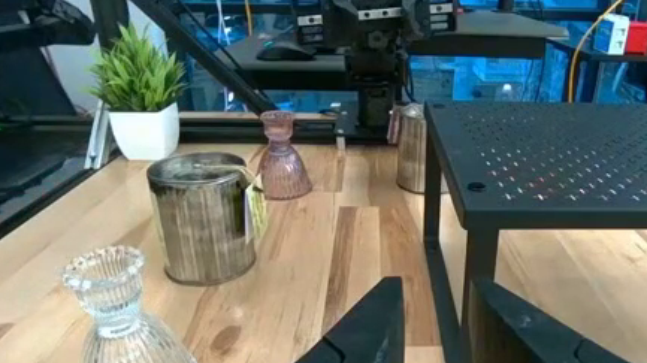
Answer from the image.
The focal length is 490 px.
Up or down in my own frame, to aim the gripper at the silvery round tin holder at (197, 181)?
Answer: It's down in the gripper's frame.
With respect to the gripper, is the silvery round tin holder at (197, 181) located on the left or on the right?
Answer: Should be left.
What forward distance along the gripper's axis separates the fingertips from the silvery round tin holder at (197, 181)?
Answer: 25.6 cm.
